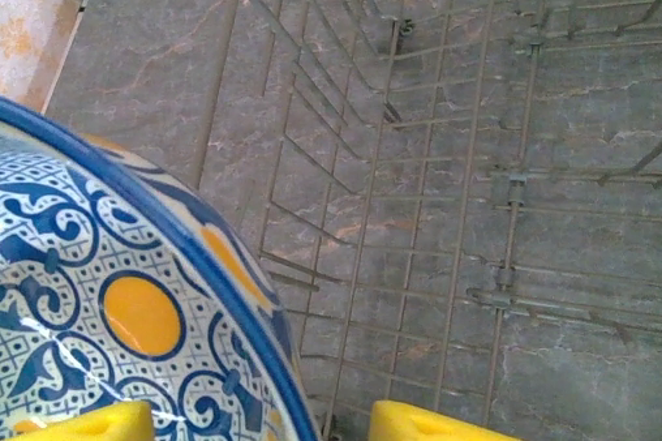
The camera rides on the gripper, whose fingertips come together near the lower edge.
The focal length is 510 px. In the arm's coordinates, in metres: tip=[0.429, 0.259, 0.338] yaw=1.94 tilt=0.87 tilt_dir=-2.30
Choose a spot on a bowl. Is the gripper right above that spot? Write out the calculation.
Bowl: pixel (115, 290)
Going straight down, the gripper lands at: (475, 397)
Gap right in the image ≈ -0.042 m
Gap up in the image ≈ 0.029 m
Image right, in the arm's axes = (cos(yaw), sin(yaw)) = (cos(1.94), sin(1.94)) = (-0.361, 0.933)
Image up, in the arm's axes = (-sin(yaw), cos(yaw)) = (-0.933, -0.361)
Move = gap right * image right + gap up * image up = -0.042 * (-0.361, 0.933) + 0.029 * (-0.933, -0.361) = (-0.012, -0.050) m
Target = tip + move = (0.429, 0.259) + (-0.012, -0.050) = (0.417, 0.209) m
Length of the move = sqrt((-0.012)^2 + (-0.050)^2) = 0.051 m
Lined up (within 0.02 m)? 0.051 >= 0.02, so no
